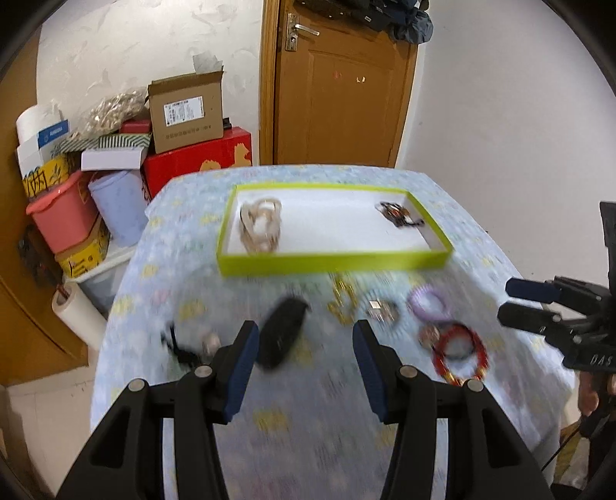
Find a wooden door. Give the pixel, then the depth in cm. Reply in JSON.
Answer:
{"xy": [339, 85], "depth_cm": 85.4}

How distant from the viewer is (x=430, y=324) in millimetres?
214

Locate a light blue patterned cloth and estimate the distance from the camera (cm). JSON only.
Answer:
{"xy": [316, 423], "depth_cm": 14.7}

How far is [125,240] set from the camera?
62.8 centimetres

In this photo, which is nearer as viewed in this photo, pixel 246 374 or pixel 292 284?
pixel 246 374

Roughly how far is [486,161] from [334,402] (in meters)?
1.347

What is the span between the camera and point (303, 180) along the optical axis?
16.41 inches

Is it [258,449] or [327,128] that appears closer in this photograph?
[258,449]

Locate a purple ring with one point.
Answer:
(429, 304)

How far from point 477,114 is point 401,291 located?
1268 mm

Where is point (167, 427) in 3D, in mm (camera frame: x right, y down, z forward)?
(-108, 129, 130)

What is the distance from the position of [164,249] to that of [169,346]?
16.1 cm

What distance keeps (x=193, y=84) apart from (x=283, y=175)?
1.629 ft

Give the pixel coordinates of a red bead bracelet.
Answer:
[460, 352]

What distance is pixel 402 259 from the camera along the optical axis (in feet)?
0.819

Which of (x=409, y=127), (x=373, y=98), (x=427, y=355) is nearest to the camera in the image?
(x=427, y=355)

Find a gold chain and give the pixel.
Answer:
(343, 300)

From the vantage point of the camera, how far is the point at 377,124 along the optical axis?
1.117m

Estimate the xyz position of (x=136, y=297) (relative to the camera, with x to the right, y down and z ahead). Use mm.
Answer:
(-185, 37, 211)

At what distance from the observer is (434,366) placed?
0.595ft

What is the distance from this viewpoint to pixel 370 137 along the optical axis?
115.9 cm

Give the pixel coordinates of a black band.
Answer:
(283, 333)

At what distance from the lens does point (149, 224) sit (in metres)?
0.304
